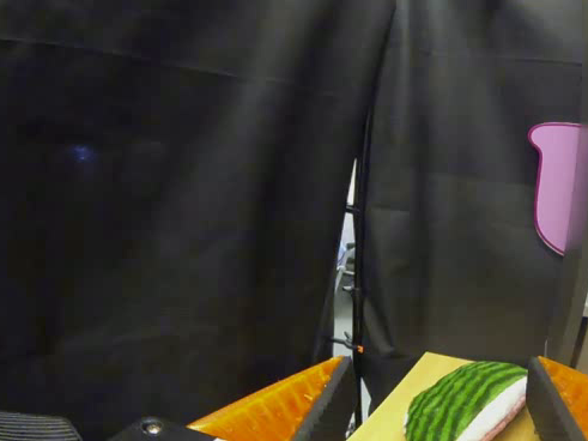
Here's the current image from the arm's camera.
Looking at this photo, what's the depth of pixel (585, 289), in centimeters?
The camera is 30.2 centimeters from pixel (585, 289).
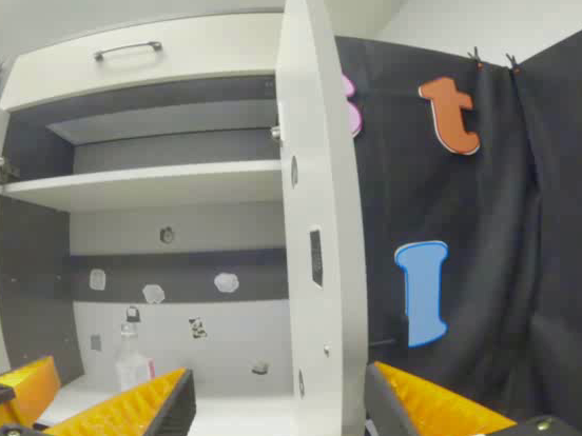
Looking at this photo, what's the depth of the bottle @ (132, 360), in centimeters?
The camera is 56.6 centimeters from the bottle @ (132, 360).
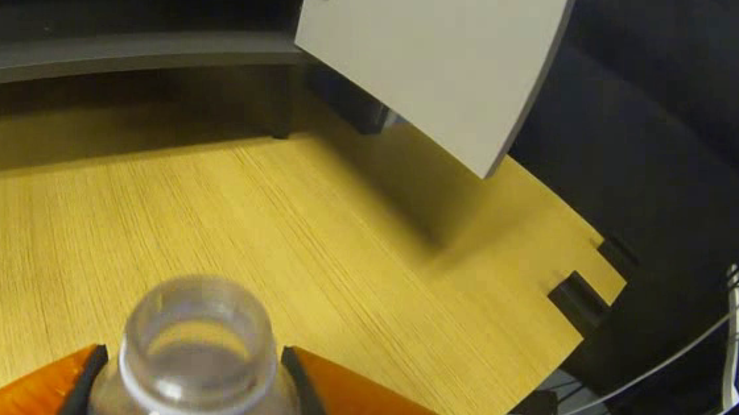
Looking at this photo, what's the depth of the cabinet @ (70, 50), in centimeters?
The camera is 24.8 centimeters from the cabinet @ (70, 50).
